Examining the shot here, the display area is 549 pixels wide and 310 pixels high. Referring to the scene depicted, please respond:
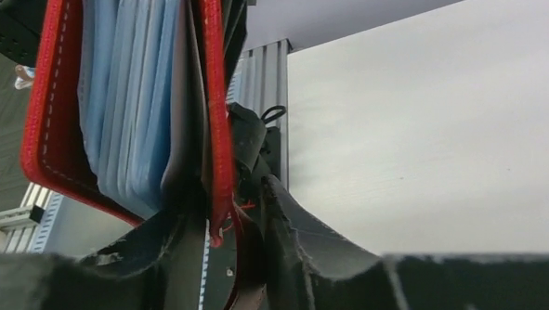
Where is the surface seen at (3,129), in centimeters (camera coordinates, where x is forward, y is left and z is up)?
(270.4, 195.4, 18.1)

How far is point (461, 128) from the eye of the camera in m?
0.528

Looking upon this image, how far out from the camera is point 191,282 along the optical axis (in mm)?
103

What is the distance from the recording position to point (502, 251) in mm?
438

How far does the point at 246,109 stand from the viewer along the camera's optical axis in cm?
49.8

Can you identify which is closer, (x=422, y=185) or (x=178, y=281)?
(x=178, y=281)

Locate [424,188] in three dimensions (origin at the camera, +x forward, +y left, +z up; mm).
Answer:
(503, -179, -40)

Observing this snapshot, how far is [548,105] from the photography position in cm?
50.3

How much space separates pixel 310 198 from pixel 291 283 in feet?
1.593

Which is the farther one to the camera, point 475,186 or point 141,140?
point 475,186

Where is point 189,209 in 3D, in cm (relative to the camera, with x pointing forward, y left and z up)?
(10.8, 2.3, -1.5)

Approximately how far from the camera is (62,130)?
3.37 inches

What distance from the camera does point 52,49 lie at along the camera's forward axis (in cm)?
8.4

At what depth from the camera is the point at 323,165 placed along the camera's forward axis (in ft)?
1.884

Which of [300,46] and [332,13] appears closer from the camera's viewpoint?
[332,13]

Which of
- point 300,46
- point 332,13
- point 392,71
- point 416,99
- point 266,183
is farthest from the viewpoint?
point 300,46

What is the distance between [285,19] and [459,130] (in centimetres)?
36.3

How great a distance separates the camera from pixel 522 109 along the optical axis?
51.2 cm

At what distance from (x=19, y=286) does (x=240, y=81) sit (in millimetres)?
730

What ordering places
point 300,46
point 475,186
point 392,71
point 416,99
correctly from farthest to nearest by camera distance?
1. point 300,46
2. point 392,71
3. point 416,99
4. point 475,186

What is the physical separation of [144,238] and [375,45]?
64.2 cm

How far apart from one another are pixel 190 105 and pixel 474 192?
1.509 feet

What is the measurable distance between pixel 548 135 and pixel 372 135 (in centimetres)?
19.6
